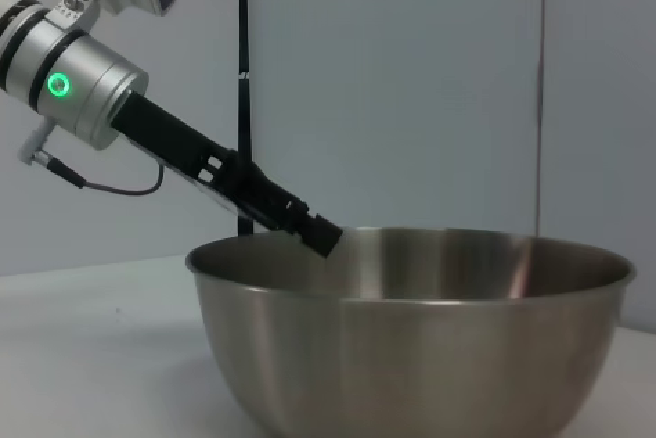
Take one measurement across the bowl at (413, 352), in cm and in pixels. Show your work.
Real span ≈ 18.0 cm
Edge pixels: (213, 351), (606, 351)
Apparent span = 606 − 213 = 393 px
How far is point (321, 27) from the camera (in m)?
0.864
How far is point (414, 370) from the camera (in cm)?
34.5
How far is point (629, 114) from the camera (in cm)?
62.3
